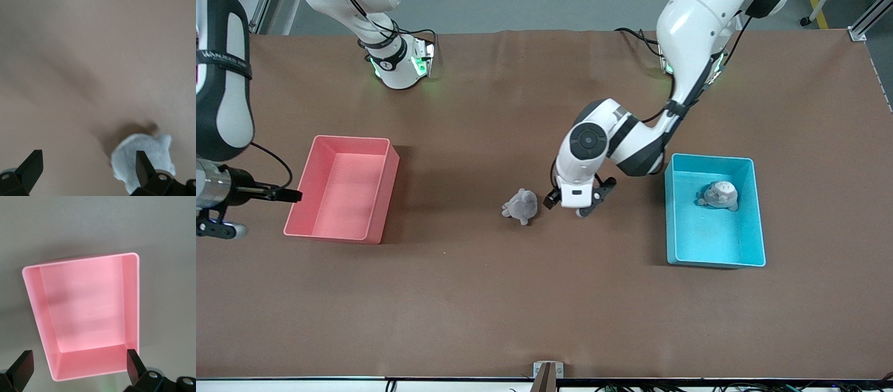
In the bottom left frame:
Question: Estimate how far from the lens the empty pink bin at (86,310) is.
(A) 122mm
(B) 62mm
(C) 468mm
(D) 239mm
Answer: (C)

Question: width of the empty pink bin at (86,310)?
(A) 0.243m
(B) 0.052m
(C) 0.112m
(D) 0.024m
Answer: (A)

